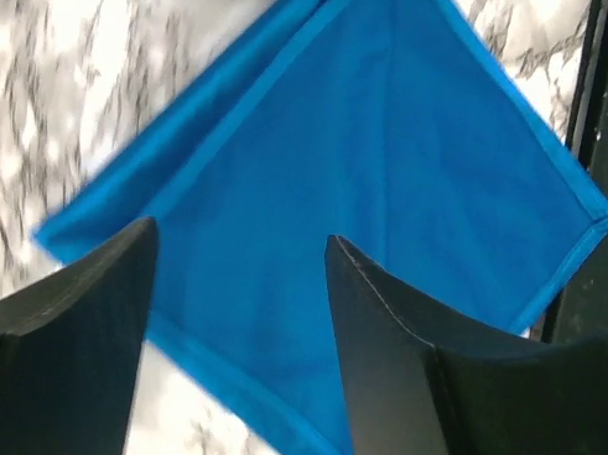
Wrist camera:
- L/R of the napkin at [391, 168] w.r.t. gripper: right
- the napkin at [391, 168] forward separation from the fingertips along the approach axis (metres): 0.096
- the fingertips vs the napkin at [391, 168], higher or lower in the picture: lower
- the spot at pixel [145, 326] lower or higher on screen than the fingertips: lower
